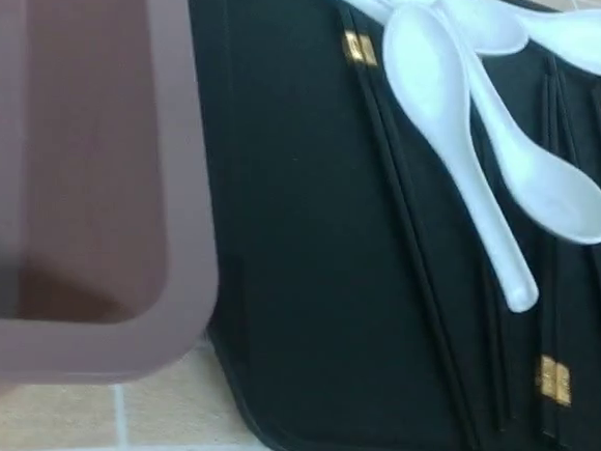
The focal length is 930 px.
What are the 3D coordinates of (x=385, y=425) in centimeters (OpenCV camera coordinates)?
(3.3, 7.6, 35.8)

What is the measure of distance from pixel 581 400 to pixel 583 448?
0.023 m

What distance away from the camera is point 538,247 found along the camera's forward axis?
45.1cm

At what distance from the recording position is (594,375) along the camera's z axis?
16.66 inches

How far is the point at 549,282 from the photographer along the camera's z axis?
43.8 cm

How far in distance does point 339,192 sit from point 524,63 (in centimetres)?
17.6

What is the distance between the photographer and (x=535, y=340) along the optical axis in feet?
1.370

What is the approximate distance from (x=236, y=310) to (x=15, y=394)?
0.275 feet

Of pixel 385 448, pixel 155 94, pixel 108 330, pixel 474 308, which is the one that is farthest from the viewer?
pixel 474 308

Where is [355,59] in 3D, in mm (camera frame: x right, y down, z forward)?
(28, -84, 469)

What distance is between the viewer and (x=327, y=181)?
0.416 m

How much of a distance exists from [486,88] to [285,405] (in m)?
0.220

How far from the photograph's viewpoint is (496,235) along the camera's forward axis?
0.431 metres

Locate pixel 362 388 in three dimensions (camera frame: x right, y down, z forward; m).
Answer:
(0.024, 0.063, 0.362)

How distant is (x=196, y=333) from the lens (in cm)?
24.1

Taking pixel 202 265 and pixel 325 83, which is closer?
pixel 202 265

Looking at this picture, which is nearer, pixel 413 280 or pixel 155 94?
pixel 155 94

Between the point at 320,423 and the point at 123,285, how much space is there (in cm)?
10.9

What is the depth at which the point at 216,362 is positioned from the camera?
1.119ft

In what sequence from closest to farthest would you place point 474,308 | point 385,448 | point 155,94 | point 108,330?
point 108,330 < point 155,94 < point 385,448 < point 474,308

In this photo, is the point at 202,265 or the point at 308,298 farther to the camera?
the point at 308,298

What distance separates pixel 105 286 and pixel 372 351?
133mm

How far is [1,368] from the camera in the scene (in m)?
0.209
